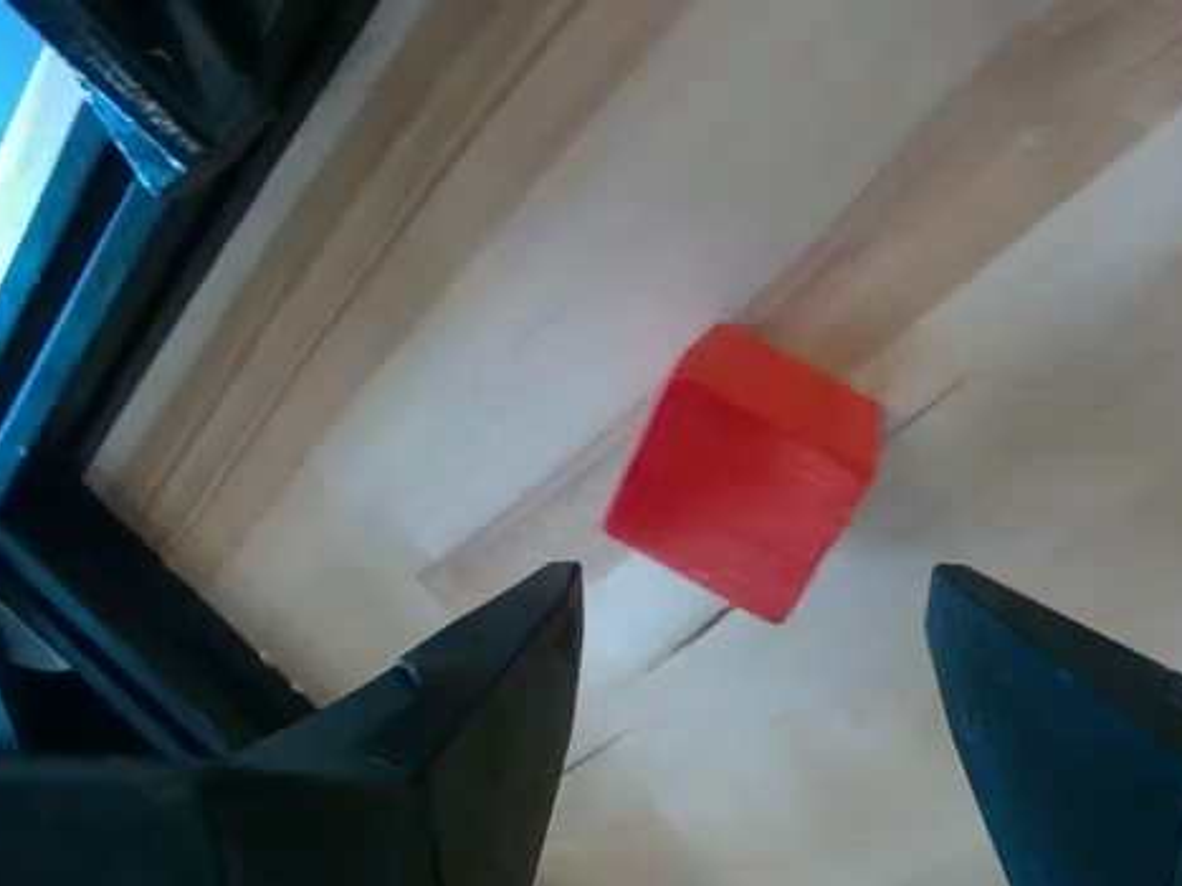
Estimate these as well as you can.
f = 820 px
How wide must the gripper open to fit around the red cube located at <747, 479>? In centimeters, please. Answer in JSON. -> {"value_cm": 3.0}
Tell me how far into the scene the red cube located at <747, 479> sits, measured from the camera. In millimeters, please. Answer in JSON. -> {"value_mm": 111}
